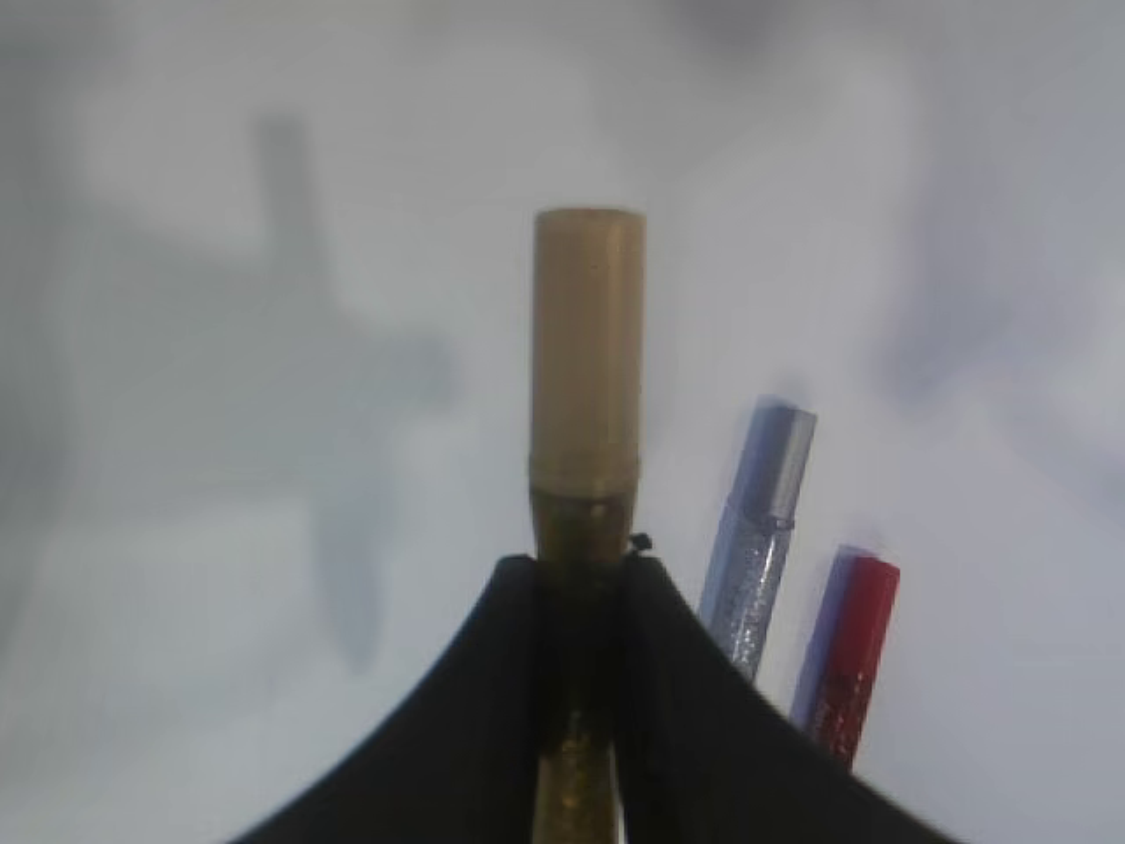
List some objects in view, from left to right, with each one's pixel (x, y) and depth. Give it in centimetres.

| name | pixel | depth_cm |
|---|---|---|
| silver pen | [746, 570] | 24.4 |
| red pen | [848, 681] | 24.2 |

